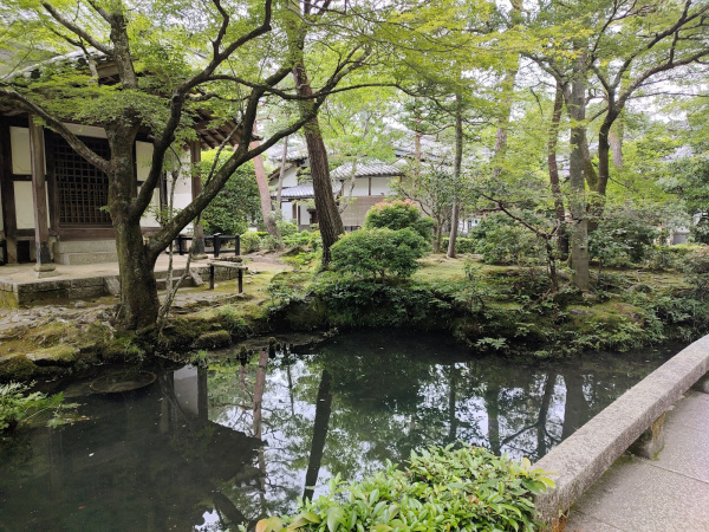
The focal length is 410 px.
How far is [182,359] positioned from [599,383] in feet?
20.6

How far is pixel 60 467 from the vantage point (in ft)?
12.4

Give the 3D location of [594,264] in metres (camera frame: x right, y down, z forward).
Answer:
(6.68, -0.05, 11.39)

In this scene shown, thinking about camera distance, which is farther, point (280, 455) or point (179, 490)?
point (280, 455)

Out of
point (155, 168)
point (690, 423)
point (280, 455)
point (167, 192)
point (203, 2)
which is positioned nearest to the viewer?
point (690, 423)

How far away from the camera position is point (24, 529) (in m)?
3.01

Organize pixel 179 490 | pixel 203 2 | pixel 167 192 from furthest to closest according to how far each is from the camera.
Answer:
1. pixel 167 192
2. pixel 203 2
3. pixel 179 490

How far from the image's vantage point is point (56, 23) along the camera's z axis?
247 inches

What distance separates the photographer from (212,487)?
3.61 m

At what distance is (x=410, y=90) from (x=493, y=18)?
129 inches

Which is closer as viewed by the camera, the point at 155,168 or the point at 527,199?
the point at 155,168

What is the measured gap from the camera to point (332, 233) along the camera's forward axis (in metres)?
9.98

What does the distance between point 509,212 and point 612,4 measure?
3.94 meters

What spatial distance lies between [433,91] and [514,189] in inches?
103

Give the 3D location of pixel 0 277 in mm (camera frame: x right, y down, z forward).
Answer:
(-6428, 204, 7453)

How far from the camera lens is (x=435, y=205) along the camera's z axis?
13047mm

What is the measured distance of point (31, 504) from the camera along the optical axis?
3.29 m

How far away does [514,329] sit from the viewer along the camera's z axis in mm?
7430

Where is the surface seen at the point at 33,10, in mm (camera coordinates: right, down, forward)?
(-4291, -3422, 5488)

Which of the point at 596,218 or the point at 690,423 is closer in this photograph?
the point at 690,423

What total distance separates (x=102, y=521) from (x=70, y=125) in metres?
9.36

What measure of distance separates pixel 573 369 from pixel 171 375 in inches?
243

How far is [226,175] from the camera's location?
6148 millimetres
